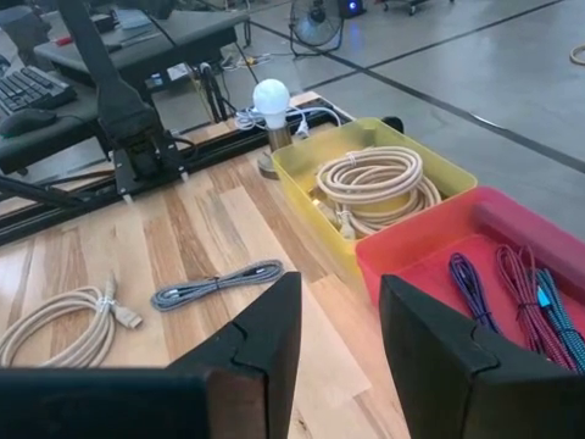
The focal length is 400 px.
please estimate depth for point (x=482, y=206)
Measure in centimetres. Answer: Around 45.8 cm.
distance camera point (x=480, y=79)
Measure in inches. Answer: The depth is 110.4 in.
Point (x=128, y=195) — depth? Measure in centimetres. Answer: 70.8 cm or so.
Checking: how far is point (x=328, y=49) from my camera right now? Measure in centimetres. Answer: Somewhere near 390.9 cm.
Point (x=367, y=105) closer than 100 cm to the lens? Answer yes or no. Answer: no
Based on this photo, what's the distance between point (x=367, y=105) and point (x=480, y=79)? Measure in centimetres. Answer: About 84.0 cm apart.
